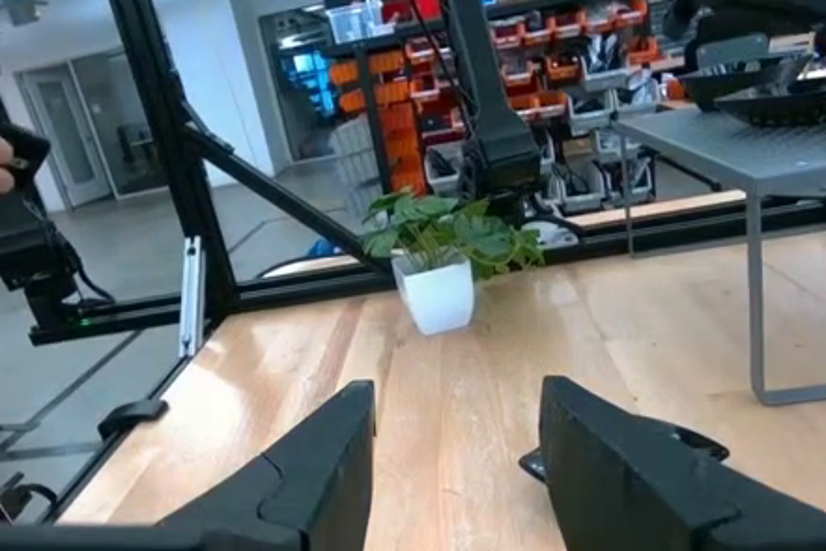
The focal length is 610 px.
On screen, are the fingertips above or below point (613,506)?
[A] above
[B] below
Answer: [A]
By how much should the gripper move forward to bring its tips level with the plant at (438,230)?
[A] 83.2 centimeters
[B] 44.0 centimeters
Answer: [B]
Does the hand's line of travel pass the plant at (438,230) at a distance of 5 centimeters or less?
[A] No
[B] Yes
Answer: [A]
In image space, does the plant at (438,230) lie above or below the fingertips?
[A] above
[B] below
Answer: [A]
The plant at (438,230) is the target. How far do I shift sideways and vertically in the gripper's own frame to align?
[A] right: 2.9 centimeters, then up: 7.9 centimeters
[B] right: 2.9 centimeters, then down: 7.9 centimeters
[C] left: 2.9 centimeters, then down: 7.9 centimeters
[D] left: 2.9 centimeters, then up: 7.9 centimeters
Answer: [B]
